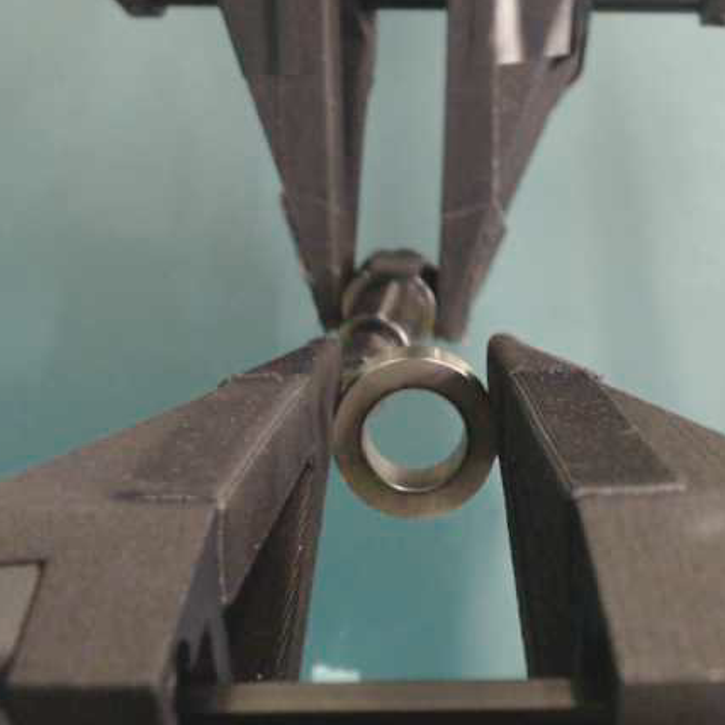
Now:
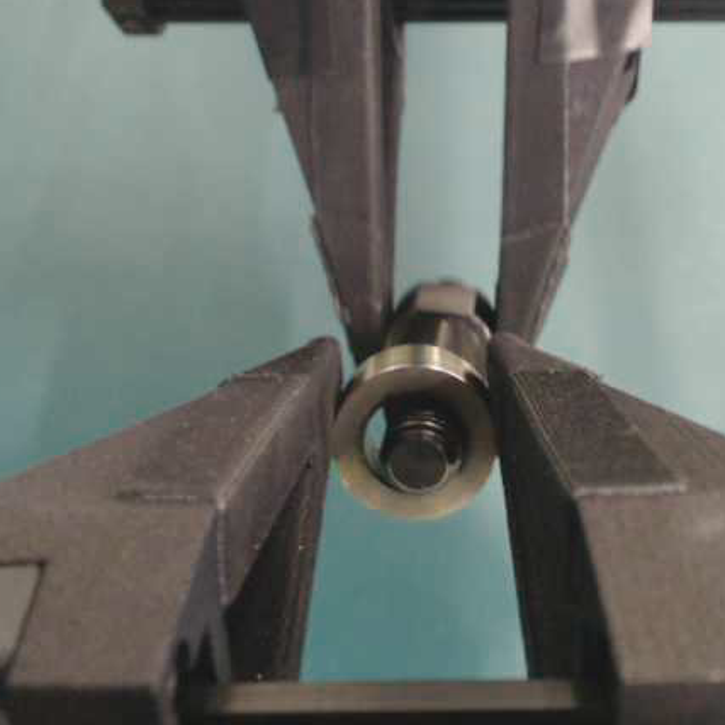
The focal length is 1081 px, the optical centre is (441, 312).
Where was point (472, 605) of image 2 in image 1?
[438, 558]
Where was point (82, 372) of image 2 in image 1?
[83, 348]
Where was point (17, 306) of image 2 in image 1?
[23, 288]
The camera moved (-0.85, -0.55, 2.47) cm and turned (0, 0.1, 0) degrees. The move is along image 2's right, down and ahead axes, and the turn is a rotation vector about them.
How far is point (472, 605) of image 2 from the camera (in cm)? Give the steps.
Match in image 1: (438, 558)
Lens distortion: small
Without the rotation = (438, 558) rotated by (0, -0.1, 0) degrees = (436, 558)
Shift in y = 558 − 605 = -47 px
Pixels from centre = 558 − 312 = 246 px
Depth = (focal length × move down − pixels from centre × move ahead) ÷ shift = (1081 × (-0.55) − 246 × 2.47) ÷ (-47) = (-594.55 − 607.62) ÷ (-47) = -1202.17 ÷ (-47) = 25.6 cm
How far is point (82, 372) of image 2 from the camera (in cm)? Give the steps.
Match in image 1: (83, 348)
Lens distortion: small
Without the rotation = (83, 348) rotated by (0, -0.1, 0) degrees = (81, 348)
Shift in y = 348 − 372 = -24 px
Pixels from centre = 348 − 312 = 36 px
Depth = (focal length × move down − pixels from centre × move ahead) ÷ shift = (1081 × (-0.55) − 36 × 2.47) ÷ (-24) = (-594.55 − 88.92) ÷ (-24) = -683.47 ÷ (-24) = 28.5 cm
